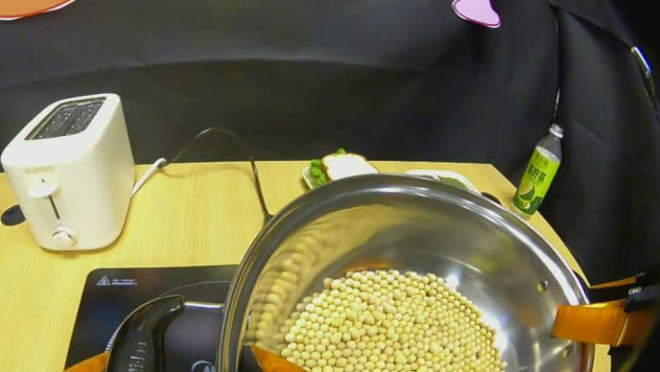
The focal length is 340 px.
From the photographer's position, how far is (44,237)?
27.3 cm

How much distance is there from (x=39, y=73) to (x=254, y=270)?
0.580 metres

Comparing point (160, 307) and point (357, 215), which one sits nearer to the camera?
point (160, 307)

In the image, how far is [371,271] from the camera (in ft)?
0.766

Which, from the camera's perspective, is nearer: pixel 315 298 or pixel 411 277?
pixel 315 298

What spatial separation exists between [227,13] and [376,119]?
38.6 centimetres

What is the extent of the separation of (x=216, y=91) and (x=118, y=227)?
1.103 feet

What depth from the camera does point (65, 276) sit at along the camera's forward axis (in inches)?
10.53

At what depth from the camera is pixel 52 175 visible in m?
0.242

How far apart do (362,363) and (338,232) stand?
3.60 inches

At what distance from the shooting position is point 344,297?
0.209 metres

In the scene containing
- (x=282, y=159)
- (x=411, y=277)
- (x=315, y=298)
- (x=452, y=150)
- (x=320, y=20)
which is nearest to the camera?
(x=315, y=298)

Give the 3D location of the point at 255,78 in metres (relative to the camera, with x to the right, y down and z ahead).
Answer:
(-0.121, -0.221, 0.568)

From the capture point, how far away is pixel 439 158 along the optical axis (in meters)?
0.851

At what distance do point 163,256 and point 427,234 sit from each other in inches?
11.13

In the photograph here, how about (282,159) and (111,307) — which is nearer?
(111,307)

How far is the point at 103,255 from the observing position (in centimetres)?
31.2

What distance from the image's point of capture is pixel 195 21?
1.561 feet

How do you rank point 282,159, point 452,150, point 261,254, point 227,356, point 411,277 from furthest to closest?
point 452,150
point 282,159
point 411,277
point 261,254
point 227,356

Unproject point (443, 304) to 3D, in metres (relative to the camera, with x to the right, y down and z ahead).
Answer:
(0.093, 0.094, 0.230)

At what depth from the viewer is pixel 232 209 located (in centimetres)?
44.1

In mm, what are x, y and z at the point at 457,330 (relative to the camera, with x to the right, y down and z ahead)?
(104, 109, 211)

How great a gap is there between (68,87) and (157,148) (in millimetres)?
217
